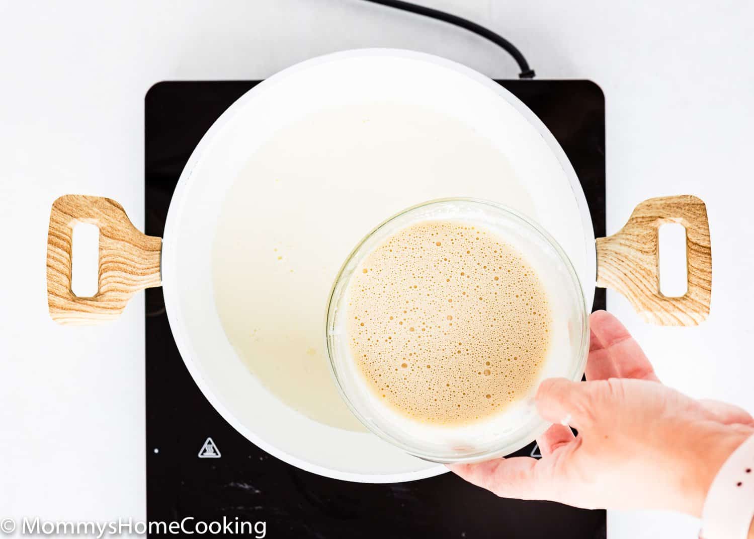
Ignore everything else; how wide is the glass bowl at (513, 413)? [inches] 5.6 inches
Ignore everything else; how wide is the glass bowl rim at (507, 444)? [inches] 5.3 inches
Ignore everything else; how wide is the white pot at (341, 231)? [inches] 9.7 inches
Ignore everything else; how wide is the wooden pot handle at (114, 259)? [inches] 2.6 inches
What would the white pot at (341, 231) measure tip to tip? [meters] 0.378 meters
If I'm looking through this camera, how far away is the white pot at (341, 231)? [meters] 0.484 meters
